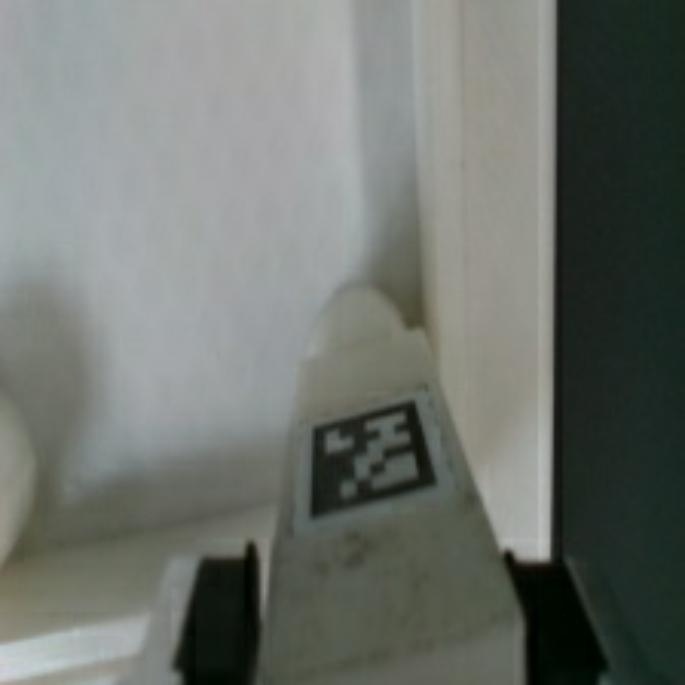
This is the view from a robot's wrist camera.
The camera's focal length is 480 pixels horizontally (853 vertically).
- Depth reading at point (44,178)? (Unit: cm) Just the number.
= 13.0
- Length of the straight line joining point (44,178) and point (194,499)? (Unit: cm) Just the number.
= 6.5
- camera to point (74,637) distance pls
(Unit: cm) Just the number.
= 12.6
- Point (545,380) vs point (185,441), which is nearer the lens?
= point (545,380)
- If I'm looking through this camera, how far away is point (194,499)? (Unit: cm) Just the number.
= 14.8
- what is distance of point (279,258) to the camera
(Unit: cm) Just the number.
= 13.6
